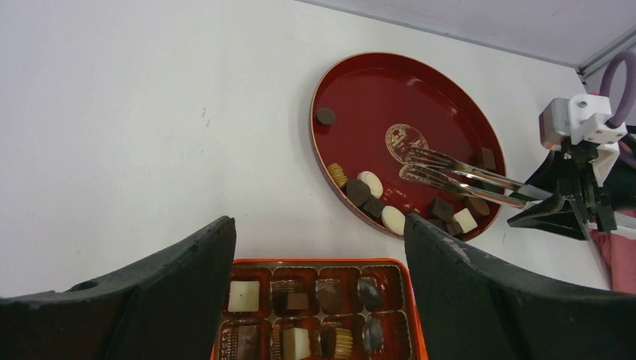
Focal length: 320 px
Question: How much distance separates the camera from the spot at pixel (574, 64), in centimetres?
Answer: 75.4 centimetres.

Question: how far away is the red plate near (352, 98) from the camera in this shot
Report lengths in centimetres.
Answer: 46.2 centimetres.

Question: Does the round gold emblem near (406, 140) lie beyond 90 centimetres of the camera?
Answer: No.

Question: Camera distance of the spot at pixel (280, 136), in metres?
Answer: 0.404 metres.

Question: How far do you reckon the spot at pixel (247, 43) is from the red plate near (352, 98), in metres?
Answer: 0.166 metres.

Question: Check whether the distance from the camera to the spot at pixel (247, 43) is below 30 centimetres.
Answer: No.

